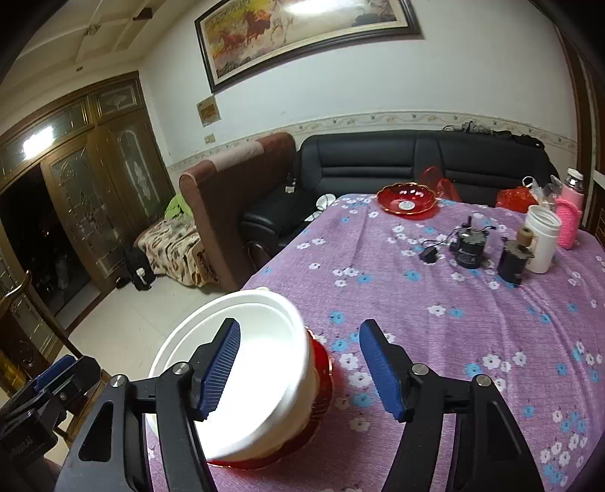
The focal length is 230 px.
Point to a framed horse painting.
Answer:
(302, 34)

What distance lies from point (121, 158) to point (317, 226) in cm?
300.2

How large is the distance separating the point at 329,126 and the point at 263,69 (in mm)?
778

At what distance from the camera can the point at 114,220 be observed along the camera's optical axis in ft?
7.169

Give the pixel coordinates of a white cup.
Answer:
(543,238)

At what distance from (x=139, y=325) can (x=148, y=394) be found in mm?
2070

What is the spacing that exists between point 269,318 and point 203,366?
0.115 m

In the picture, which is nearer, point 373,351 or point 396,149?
point 373,351

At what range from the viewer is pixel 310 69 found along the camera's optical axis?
51.13 inches

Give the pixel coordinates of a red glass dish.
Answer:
(407,200)

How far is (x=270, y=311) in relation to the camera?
0.619 ft

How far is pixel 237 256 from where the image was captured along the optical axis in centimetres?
148.2

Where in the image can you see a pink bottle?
[569, 215]

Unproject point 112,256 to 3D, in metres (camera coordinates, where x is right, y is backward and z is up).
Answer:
(-2.324, -2.217, 0.053)

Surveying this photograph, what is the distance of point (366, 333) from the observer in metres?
0.110

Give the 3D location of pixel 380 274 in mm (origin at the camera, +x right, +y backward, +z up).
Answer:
(141, -385, -23)

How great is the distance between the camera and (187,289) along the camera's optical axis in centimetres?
183.4

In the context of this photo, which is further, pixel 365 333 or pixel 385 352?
pixel 365 333

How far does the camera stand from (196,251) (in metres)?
1.484

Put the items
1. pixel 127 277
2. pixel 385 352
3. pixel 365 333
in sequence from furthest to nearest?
pixel 127 277, pixel 365 333, pixel 385 352

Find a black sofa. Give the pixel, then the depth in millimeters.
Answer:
(416, 159), 1152 millimeters

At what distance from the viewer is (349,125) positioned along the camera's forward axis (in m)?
1.462
